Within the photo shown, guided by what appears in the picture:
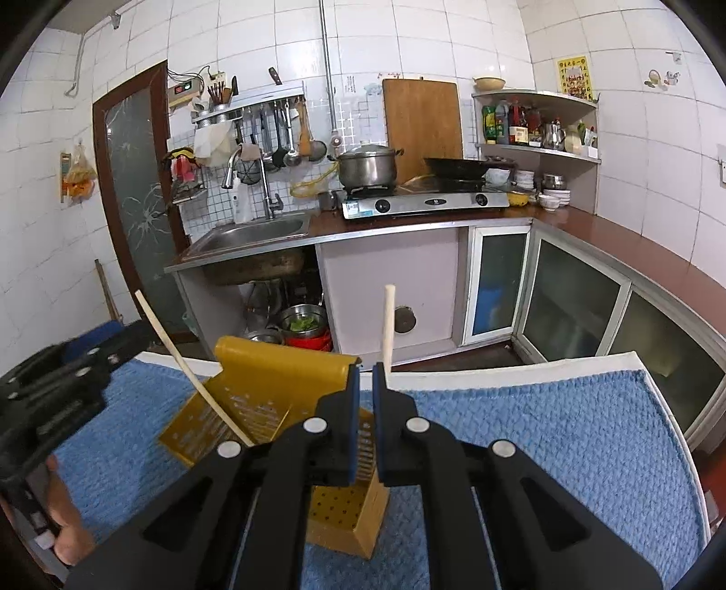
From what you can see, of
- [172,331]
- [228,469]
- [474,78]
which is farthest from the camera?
[172,331]

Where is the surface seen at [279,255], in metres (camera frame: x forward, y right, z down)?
(1.037, -0.326, -0.164)

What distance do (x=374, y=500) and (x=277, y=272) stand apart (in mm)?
1019

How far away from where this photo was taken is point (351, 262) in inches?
41.47

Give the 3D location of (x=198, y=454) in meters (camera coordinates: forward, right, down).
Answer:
(0.174, -0.136, 0.129)

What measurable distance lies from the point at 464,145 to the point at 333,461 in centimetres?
172.1

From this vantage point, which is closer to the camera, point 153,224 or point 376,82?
point 376,82

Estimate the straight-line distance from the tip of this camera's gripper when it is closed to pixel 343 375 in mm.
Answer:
31

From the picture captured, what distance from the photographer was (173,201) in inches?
44.27

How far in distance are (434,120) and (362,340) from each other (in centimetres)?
123.1

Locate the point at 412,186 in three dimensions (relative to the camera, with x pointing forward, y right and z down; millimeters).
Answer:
(1209, 224, -518)

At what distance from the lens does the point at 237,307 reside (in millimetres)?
1491

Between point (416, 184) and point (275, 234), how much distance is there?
70.4cm

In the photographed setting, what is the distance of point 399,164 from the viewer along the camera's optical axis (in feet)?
4.487

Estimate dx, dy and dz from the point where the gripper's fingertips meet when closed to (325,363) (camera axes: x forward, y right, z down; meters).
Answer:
(0.033, -0.024, 0.002)

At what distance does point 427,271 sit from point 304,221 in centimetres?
57.3

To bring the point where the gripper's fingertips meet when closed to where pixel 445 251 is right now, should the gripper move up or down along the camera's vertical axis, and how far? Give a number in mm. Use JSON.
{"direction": "up", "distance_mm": 230}

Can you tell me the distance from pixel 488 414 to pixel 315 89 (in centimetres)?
153.2

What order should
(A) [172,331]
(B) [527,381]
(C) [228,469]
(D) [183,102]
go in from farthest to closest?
(A) [172,331] → (D) [183,102] → (B) [527,381] → (C) [228,469]

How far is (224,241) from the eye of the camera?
1070 mm

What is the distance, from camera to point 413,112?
4.076ft

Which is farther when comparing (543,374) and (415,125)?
(415,125)

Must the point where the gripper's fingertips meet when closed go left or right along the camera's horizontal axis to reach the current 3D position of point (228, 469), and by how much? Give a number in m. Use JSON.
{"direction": "left", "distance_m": 0.035}

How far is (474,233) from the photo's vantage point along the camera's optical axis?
1017 mm

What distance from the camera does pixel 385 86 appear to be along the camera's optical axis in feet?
3.812

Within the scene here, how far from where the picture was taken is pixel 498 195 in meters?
1.038

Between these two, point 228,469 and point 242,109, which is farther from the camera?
point 242,109
